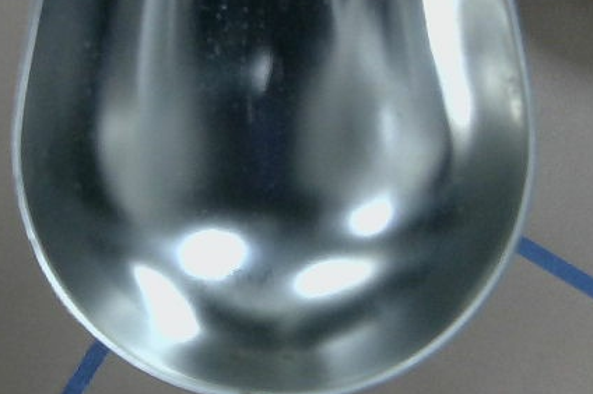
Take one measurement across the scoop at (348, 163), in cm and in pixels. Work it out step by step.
Physical size ≈ 8.5 cm
Endpoints: (14, 163), (529, 163)
Size in the image = 529 - 14 = 515 px
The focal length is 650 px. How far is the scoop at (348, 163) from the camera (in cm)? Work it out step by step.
Distance from the camera = focal length × physical size / size in the image = 650 × 8.5 / 515 = 10.7 cm
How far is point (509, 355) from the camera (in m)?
0.336
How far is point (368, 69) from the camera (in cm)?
11.0
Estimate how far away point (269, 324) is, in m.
0.097
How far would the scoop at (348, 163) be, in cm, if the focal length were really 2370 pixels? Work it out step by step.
Distance from the camera = focal length × physical size / size in the image = 2370 × 8.5 / 515 = 39.1 cm
